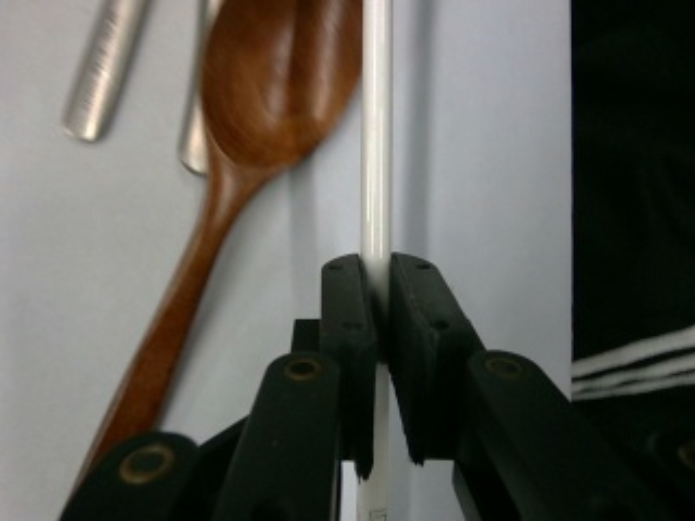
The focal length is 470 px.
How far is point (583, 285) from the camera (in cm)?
18.4
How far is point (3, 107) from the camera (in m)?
0.144
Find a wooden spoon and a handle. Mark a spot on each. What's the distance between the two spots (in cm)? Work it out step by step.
Wooden spoon: at (283, 48), depth ≈ 12.3 cm
Handle: at (98, 83), depth ≈ 14.2 cm
Difference across the image ≈ 5.8 cm
Depth difference = 14.2 − 12.3 = 1.9 cm
Straight-line distance = √(difference across the image² + depth difference²) = √(5.8² + 1.9²) = 6.1 cm
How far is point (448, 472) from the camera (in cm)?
13.2
